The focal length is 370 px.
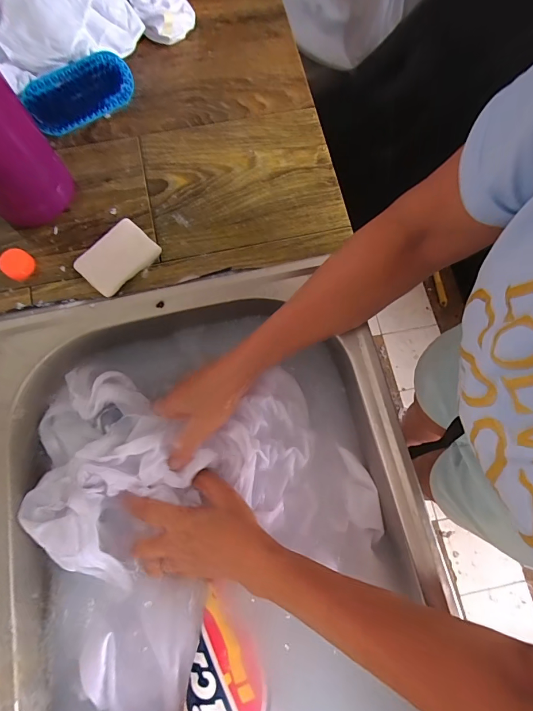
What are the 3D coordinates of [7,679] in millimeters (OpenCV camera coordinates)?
(-213, 266, 303)

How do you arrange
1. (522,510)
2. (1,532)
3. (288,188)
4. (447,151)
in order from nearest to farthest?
(522,510)
(1,532)
(288,188)
(447,151)

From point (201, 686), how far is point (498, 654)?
0.25 meters

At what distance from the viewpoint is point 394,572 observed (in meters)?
0.36

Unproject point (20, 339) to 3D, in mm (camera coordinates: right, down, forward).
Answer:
(-251, -17, 377)

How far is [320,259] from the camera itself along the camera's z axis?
0.40 metres

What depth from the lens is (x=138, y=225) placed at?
1.359ft

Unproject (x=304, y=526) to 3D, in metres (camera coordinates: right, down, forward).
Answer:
(0.039, 0.176, 0.378)

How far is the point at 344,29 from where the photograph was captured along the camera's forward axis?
34.49 inches

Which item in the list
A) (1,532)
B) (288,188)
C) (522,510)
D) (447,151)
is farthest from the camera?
(447,151)

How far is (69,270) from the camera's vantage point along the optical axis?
1.308ft

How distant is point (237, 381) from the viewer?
1.187ft

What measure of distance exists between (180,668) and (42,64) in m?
0.67

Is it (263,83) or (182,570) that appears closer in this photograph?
(182,570)

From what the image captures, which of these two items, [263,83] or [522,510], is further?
[263,83]

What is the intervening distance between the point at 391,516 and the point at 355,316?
20.6 cm

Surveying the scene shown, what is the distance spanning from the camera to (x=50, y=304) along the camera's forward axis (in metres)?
0.39

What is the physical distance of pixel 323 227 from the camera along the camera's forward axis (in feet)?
1.38

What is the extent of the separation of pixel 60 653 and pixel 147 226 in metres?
0.43

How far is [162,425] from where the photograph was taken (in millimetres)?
390

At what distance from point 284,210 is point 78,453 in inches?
13.52

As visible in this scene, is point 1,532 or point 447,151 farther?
point 447,151

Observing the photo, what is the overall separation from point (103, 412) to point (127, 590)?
177 millimetres
